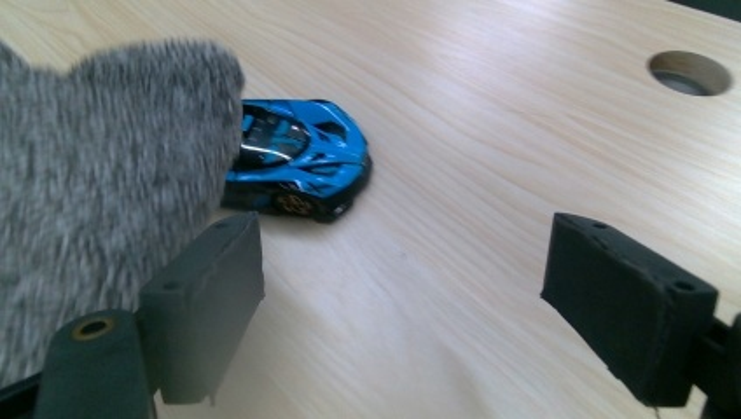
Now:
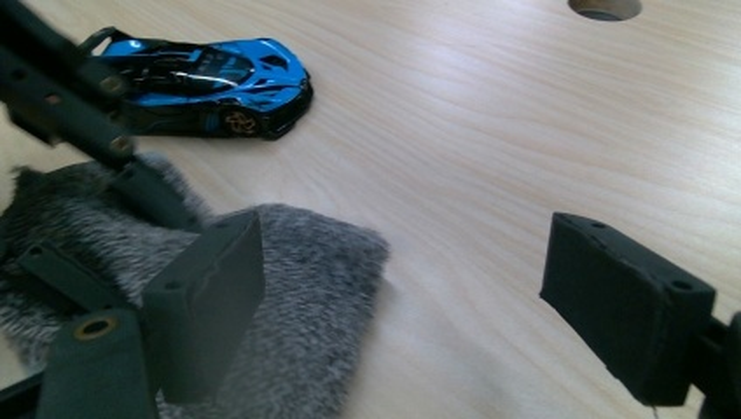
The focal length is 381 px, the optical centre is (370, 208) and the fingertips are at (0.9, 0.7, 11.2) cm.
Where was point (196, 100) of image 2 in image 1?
[246, 177]
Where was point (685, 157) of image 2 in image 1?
out of view
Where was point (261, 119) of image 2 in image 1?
[318, 203]
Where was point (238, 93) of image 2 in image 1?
[294, 170]
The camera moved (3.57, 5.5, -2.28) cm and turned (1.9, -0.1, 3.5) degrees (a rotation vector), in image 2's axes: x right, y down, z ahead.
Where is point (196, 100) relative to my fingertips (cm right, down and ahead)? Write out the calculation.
In image 1: (246, 177)
Lens distortion: small
Corrected for the turn = (246, 177) rotated by (-1.9, 0.1, -3.5) degrees = (246, 197)
Disparity in y = 197 - 100 = 97 px
Pixels from centre = 197 - 208 = -11 px
Depth = (focal length × move down - pixels from centre × move ahead) / disparity = (381 × 5.5 - (-11) × (-2.28)) / 97 = (2095.5 - 25.08) / 97 = 2070.42 / 97 = 21.3 cm
Right of the camera = (x - centre x) × depth / focal length = (196 - 370) × 21.3 / 381 = -9.7 cm
Down from the camera = (y - centre y) × depth / focal length = (100 - 208) × 21.3 / 381 = -6.0 cm
Offset = (right, down, depth) - fingertips = (-9.7, -6.0, 21.3) - (0.9, 0.7, 11.2) = (-10.6, -6.7, 10.1) cm
Would closing now pinch that exact spot? no
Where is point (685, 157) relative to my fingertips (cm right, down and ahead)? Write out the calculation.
In image 1: out of view, so can't triangulate
Depth ≈ 19.2 cm
Right of the camera ≈ 16.1 cm
Down from the camera ≈ -2.6 cm
Offset = (right, down, depth) - fingertips = (16.1, -2.6, 19.2) - (0.9, 0.7, 11.2) = (15.2, -3.3, 8.0) cm
Would closing now pinch that exact spot? no
